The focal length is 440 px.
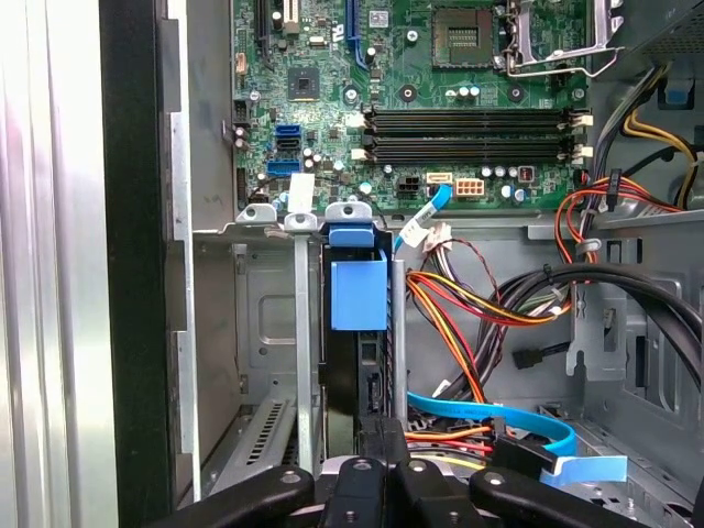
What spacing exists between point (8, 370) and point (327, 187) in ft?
0.91

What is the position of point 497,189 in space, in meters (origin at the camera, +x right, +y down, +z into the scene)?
(0.102, -0.056, 0.303)

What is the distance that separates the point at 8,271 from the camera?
322mm

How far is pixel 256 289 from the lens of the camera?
319mm

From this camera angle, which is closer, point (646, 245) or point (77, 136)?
point (646, 245)

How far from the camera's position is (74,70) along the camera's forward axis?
31.6 centimetres

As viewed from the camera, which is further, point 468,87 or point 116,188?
point 468,87

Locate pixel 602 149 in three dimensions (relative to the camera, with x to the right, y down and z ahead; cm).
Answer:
(17.2, -8.3, 29.6)

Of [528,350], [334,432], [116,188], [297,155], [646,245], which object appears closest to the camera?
[116,188]

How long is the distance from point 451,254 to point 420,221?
0.07 m

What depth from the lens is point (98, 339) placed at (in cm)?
32.5

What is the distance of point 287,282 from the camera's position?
1.047 feet

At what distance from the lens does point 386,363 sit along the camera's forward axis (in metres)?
0.17

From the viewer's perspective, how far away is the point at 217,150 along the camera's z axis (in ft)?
0.89

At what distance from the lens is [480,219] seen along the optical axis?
0.31 m

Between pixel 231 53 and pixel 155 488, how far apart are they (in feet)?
0.89

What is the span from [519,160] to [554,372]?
0.523 ft

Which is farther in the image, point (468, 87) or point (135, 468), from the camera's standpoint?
point (468, 87)

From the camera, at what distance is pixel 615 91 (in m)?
0.31

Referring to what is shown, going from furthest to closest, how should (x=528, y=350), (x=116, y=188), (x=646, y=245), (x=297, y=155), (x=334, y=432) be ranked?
(x=528, y=350) > (x=297, y=155) > (x=646, y=245) > (x=334, y=432) > (x=116, y=188)

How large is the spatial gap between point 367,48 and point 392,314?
210 millimetres

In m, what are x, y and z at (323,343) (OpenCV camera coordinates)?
(-0.011, 0.029, 0.170)

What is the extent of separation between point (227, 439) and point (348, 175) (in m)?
0.18
